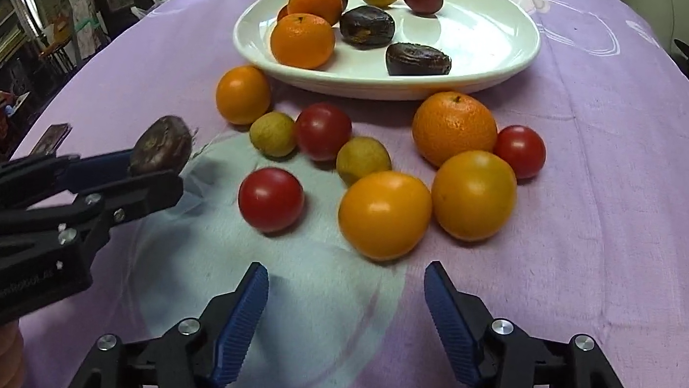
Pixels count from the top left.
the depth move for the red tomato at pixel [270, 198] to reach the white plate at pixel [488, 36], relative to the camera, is farther
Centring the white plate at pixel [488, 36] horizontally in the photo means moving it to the left.
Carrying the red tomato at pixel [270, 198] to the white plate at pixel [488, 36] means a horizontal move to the right in the frame.
